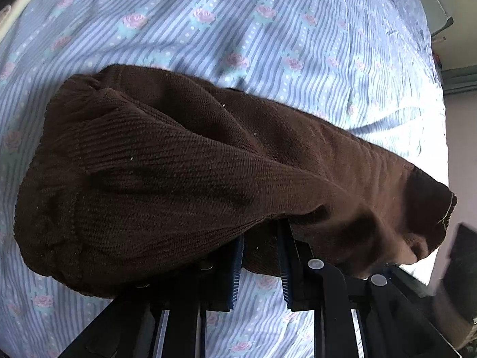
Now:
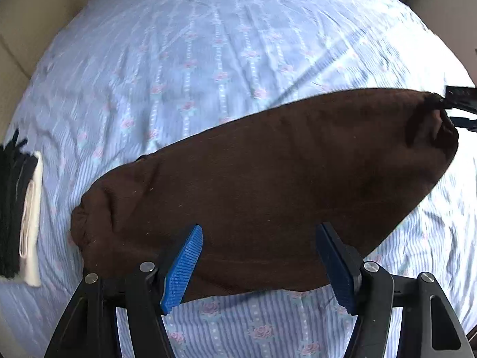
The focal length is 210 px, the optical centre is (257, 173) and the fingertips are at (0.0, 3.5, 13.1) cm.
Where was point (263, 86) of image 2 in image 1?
[358, 107]
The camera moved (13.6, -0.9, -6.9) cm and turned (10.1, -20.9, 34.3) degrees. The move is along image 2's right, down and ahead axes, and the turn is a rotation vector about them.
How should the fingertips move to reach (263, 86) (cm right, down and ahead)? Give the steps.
Same point in image 1: (358, 107)
Lens distortion: large, but it mostly cancels out here
Without the rotation = (358, 107) rotated by (-10.1, 20.9, -34.3) degrees = (400, 58)
Shift in x = 400 - 263 = 137 px
Pixels from centre = 400 - 257 = 143 px
Depth = (focal length * move right - pixels from centre * move ahead) / shift = (210 * 13.6 - 143 * (-6.9)) / 137 = (2856 - (-986.7)) / 137 = 3842.7 / 137 = 28.0 cm
Right of the camera ≈ 0.8 cm
Down from the camera ≈ -12.3 cm
From the fingertips = (right, down, depth) - fingertips = (0.8, -12.3, 28.0) - (0.0, 3.5, 13.1) = (0.8, -15.8, 14.9) cm
Between the fingers? no
